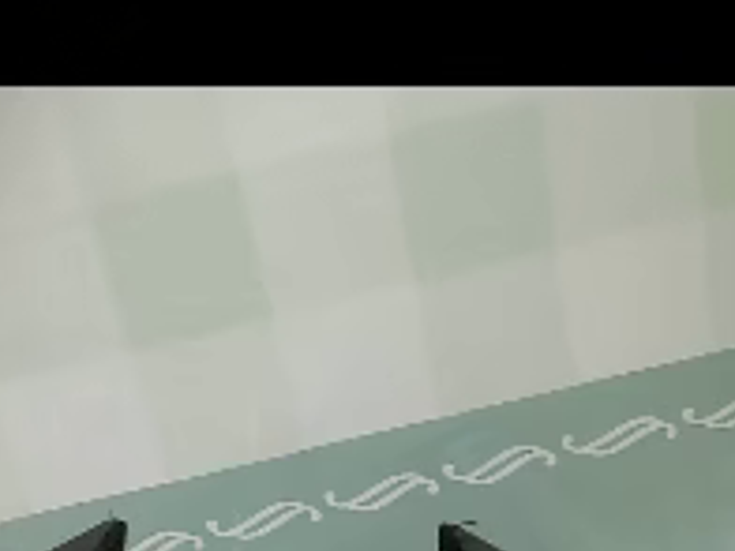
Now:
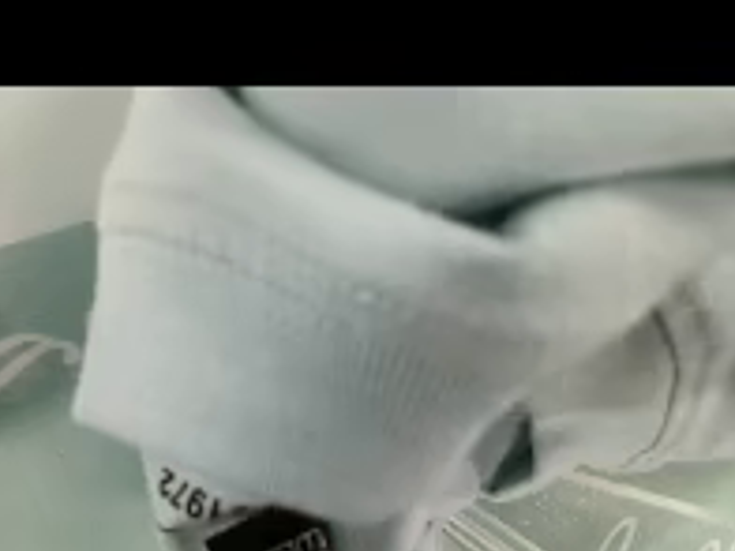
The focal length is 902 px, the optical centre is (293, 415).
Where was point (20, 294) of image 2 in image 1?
[167, 507]
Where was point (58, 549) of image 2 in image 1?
out of view
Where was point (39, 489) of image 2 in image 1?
out of view
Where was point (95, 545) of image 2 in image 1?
out of view
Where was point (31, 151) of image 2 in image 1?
[175, 433]
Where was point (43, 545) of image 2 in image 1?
out of view
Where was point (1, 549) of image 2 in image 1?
out of view
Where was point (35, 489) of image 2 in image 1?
out of view
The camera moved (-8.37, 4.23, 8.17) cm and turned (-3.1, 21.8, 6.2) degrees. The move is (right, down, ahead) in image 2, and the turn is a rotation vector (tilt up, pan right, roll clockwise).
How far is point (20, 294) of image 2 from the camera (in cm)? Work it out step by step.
Match in image 1: (167, 507)
Lens distortion: small
Without the rotation = (167, 507) rotated by (3.1, -21.8, -6.2) degrees = (-210, 502)
Shift in x = -210 - 20 = -230 px
Pixels from centre = -210 - 293 = -503 px
Depth = (focal length × move right - pixels from centre × move ahead) / shift = (902 × (-8.37) - (-503) × 8.17) / (-230) = (-7549.74 - (-4109.51)) / (-230) = -3440.23 / (-230) = 15.0 cm
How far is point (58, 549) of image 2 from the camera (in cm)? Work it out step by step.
Match in image 1: out of view, so can't triangulate
Depth by eye ≈ 16.8 cm
